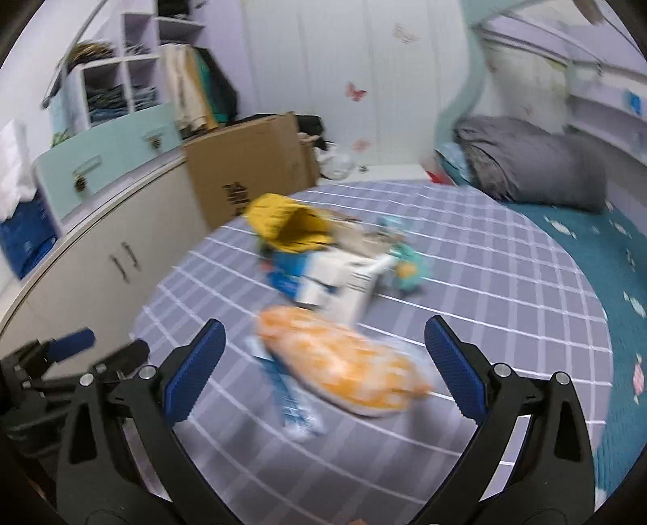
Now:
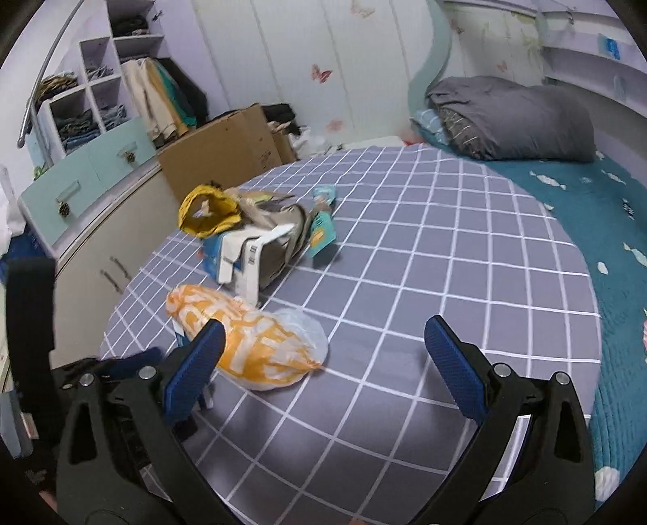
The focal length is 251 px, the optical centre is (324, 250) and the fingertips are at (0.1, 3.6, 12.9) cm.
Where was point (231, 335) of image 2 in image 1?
[355, 363]
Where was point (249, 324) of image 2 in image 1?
[375, 355]
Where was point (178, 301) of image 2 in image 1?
[283, 324]
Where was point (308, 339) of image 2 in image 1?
[420, 366]
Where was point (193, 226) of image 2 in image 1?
[273, 238]
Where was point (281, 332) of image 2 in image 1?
[405, 362]
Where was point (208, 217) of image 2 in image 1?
[289, 231]
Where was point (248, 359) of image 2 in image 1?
[378, 387]
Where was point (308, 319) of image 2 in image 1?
[413, 349]
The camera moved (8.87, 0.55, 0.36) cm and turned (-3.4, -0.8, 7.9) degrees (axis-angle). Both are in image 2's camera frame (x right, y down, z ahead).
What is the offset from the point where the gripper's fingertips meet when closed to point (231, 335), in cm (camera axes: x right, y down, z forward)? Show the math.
Match in image 1: (355, 363)
Lens distortion: too large to triangulate
Depth ≈ 14.2 cm
Right of the camera ≈ -5.8 cm
Down from the camera ≈ 5.3 cm
Offset = (right, down, depth) − fingertips = (-5.8, 5.3, 14.2) − (0.1, 3.6, 12.9) = (-5.9, 1.7, 1.3) cm
Would closing now pinch that exact spot? no
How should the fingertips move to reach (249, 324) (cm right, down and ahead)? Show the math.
Match in image 1: (375, 355)
Lens distortion: too large to triangulate
Depth ≈ 14.7 cm
Right of the camera ≈ -4.7 cm
Down from the camera ≈ 4.7 cm
Offset = (right, down, depth) − fingertips = (-4.7, 4.7, 14.7) − (0.1, 3.6, 12.9) = (-4.8, 1.1, 1.8) cm
Would closing now pinch that exact spot? maybe
